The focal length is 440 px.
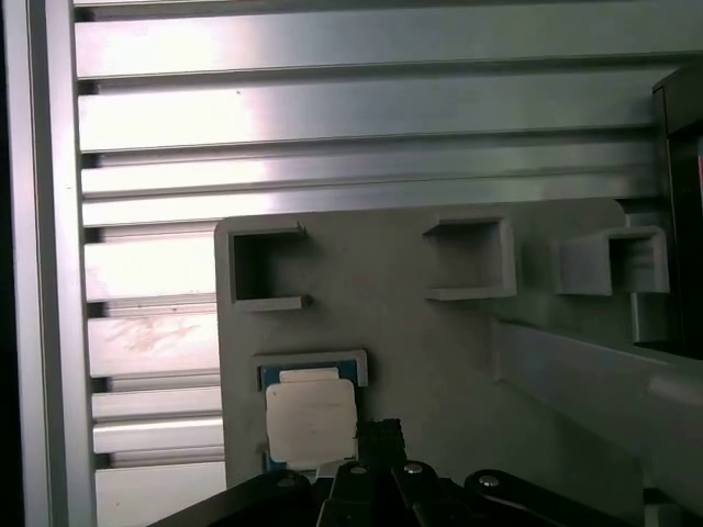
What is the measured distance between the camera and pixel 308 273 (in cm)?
22.7

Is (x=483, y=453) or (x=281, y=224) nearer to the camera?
(x=281, y=224)

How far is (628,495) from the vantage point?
0.228 m

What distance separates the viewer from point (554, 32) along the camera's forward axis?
0.238 meters

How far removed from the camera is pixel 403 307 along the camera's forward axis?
0.744 feet

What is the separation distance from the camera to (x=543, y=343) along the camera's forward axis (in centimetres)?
17.5

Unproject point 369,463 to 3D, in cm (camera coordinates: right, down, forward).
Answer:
(0.5, 5.2, 11.5)

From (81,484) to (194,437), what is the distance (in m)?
0.064

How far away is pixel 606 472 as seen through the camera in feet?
0.748

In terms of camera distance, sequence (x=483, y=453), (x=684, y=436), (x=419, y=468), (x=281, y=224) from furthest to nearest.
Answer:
(x=483, y=453) → (x=281, y=224) → (x=419, y=468) → (x=684, y=436)

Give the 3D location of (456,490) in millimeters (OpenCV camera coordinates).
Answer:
(26, 55, 107)

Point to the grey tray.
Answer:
(417,328)

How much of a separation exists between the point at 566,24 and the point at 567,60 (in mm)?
20

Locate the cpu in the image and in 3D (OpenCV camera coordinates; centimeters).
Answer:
[311, 422], at (-1.8, 7.4, 20.9)

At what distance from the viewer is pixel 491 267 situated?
0.204m

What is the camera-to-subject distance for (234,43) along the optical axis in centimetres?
23.4

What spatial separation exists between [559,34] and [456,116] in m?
0.075

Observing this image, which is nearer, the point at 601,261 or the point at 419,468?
the point at 419,468

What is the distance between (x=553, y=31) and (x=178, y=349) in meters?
0.267
